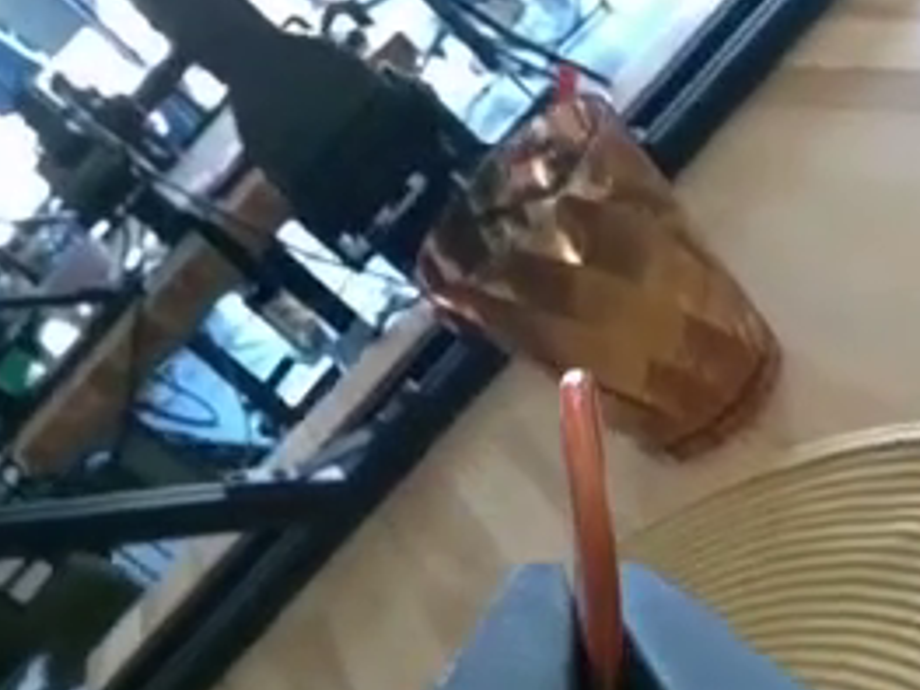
### Tell me how long the amber cup is, end to end. No need to be exact. Write numbers in words.
Thirteen centimetres

### How wide is the amber cup from the gripper's point of view? No need to be exact. Write numbers in words.
Seven centimetres

### From where this photo was taken, how far away is the amber cup? No need to be exact. Write numbers in words.
Thirty-six centimetres

